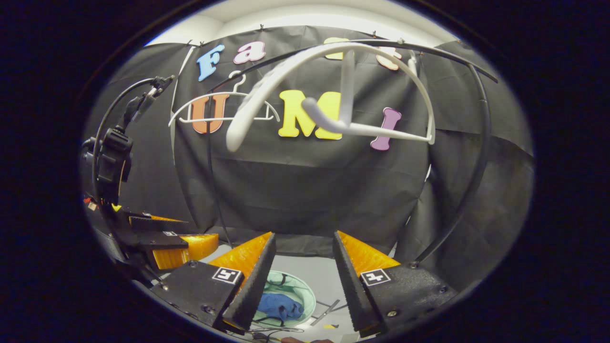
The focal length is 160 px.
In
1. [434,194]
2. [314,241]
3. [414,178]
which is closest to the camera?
[434,194]

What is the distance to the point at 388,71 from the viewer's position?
609mm

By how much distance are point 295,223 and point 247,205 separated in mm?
358

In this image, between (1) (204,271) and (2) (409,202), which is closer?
(1) (204,271)

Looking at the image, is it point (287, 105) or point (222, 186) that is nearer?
point (287, 105)

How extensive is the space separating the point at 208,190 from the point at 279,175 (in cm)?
54.5

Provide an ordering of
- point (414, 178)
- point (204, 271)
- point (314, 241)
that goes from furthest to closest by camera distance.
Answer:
point (314, 241)
point (414, 178)
point (204, 271)

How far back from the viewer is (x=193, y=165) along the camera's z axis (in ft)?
2.750

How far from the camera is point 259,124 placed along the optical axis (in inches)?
30.50

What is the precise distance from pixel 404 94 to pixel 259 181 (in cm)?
110.1

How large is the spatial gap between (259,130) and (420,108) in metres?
1.025

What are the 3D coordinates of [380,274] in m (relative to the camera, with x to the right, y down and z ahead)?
(0.040, 0.060, 0.058)

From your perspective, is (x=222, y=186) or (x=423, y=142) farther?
(x=222, y=186)

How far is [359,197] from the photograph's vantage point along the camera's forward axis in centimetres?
93.1

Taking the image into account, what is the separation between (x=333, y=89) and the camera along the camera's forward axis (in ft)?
2.280

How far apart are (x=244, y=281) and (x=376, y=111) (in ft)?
3.004

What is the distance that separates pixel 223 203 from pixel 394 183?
115.7 cm

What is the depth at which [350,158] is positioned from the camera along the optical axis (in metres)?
0.827

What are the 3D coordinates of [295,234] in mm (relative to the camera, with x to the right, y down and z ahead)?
(-76, 503, 1058)

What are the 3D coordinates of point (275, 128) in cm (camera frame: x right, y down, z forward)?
(-16.8, -28.8, 78.4)

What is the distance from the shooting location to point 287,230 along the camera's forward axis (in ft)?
3.397

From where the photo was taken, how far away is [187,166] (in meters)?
0.836

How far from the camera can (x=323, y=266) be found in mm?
999
